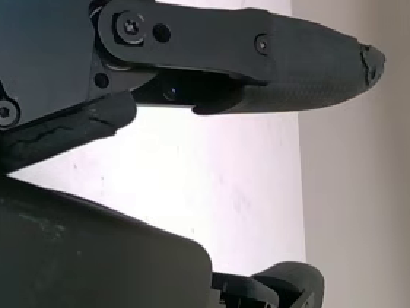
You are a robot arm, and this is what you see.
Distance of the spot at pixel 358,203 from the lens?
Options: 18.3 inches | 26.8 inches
26.8 inches
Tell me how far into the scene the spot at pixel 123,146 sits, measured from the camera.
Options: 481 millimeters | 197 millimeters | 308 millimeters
308 millimeters
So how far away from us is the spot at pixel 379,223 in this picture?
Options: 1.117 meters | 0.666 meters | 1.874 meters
0.666 meters
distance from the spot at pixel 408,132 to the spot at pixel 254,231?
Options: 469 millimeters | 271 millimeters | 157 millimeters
271 millimeters
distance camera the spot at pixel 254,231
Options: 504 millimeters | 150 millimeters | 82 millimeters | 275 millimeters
504 millimeters
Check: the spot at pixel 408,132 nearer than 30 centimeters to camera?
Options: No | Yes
No
